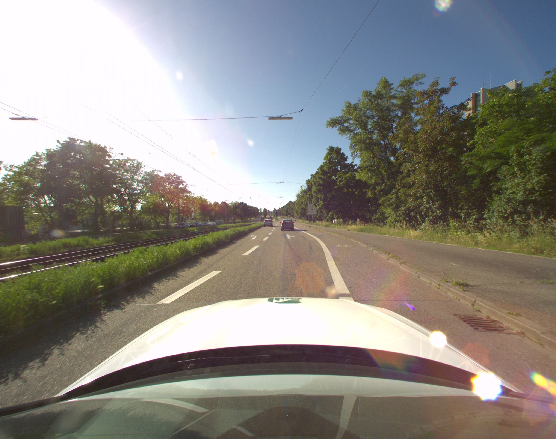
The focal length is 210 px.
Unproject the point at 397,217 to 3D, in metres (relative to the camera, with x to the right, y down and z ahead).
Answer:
(9.14, -0.04, 16.50)

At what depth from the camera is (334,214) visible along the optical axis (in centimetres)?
3483

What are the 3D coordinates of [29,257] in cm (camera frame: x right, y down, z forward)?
(-1135, 176, 936)

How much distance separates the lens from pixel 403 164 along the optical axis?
15291mm

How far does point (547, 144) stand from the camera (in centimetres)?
1371

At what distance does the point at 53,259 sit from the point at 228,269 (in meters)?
9.33

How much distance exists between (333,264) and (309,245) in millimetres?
4737

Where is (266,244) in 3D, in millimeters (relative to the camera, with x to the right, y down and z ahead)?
(-940, 1564, 12337)

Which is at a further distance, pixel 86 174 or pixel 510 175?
pixel 86 174

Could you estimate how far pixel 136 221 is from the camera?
133ft

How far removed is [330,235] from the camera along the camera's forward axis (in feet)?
58.3

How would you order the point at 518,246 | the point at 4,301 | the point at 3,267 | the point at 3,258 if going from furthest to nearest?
the point at 3,258, the point at 3,267, the point at 518,246, the point at 4,301

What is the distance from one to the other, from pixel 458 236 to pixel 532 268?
5.40 meters

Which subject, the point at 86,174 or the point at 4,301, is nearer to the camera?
the point at 4,301

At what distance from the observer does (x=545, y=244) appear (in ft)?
21.4

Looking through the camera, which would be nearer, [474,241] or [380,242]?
[474,241]

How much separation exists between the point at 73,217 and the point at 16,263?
23.2 metres

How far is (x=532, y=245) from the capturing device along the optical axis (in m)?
6.65

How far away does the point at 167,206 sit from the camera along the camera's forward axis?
52.3 metres

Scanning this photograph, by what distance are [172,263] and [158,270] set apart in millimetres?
687

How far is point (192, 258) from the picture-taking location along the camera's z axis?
26.4 ft

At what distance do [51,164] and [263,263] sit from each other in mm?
40892

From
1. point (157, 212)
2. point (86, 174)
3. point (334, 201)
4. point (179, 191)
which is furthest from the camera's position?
point (157, 212)
